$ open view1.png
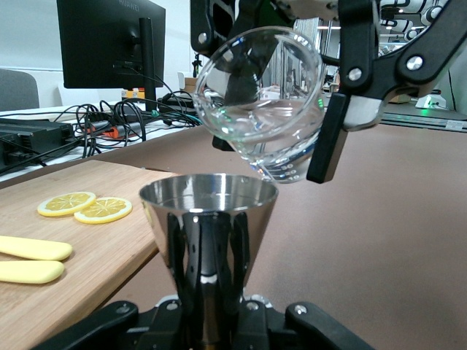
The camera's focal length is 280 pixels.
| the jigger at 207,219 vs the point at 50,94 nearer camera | jigger at 207,219 |
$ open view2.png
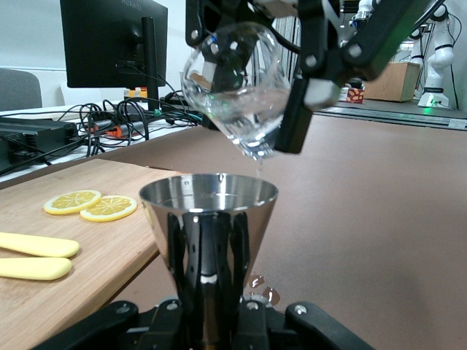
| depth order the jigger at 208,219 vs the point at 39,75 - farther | point at 39,75 |
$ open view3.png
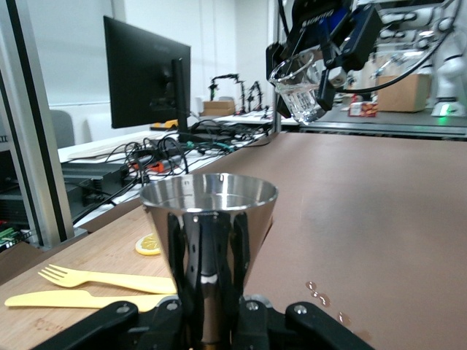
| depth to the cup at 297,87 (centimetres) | 36.8 |
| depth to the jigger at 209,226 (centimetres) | 7.9 |
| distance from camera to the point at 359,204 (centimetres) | 55.1 |
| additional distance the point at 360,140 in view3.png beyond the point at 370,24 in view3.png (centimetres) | 91.1 |
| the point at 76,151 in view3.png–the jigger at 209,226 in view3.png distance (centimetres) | 115.0 |
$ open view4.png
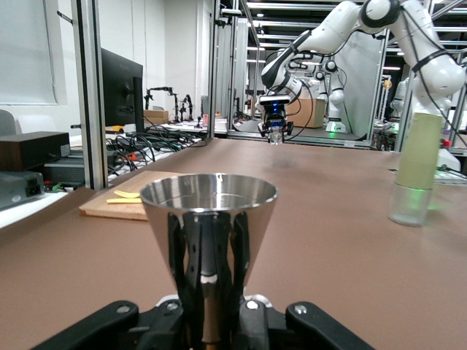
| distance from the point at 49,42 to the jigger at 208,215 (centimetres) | 354.6 |
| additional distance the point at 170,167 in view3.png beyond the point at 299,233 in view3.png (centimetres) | 37.4 |
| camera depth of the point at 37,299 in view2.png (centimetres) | 19.0 |
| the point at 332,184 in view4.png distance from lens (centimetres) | 89.5 |
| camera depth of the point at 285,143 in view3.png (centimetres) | 119.4 |
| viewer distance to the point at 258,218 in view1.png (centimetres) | 8.9 |
